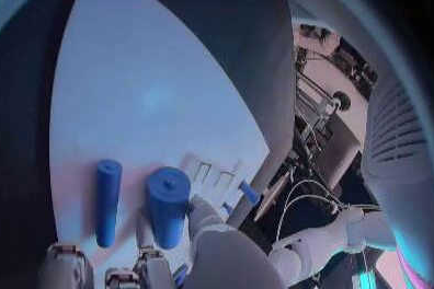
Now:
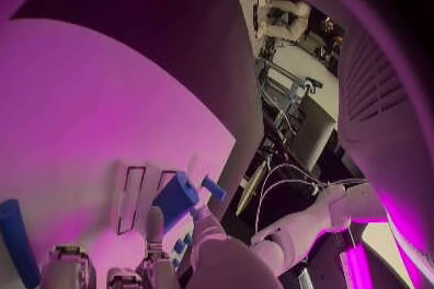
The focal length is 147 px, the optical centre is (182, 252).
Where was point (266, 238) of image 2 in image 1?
[286, 246]
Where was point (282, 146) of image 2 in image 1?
[307, 160]
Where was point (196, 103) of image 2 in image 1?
[249, 117]
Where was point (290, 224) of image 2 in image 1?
[310, 238]
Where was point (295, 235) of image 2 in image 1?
[313, 249]
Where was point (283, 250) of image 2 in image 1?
[301, 260]
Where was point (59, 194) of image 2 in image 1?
[144, 169]
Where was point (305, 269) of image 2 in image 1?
[316, 288]
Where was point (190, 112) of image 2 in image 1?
[243, 124]
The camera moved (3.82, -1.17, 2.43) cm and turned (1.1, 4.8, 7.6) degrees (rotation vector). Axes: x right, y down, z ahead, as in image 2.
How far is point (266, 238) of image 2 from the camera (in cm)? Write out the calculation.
Match in image 1: (286, 246)
Lens distortion: too large to triangulate
Depth by eye ≈ 35.7 cm
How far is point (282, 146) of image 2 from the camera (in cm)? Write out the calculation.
Match in image 1: (307, 160)
Lens distortion: too large to triangulate
Depth by eye ≈ 54.5 cm
